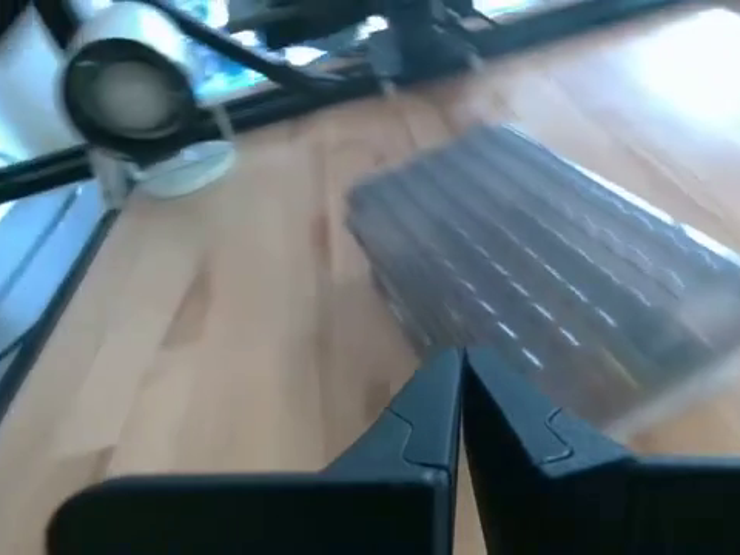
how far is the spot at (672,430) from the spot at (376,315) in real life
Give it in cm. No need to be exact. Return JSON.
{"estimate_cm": 17}

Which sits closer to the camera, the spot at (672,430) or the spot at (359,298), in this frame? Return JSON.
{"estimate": "spot at (672,430)"}

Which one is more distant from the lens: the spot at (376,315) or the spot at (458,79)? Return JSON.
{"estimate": "spot at (458,79)"}

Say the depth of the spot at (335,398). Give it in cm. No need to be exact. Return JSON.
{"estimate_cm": 27}

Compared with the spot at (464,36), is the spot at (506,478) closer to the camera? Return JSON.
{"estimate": true}

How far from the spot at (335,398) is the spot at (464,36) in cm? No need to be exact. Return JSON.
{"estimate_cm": 48}

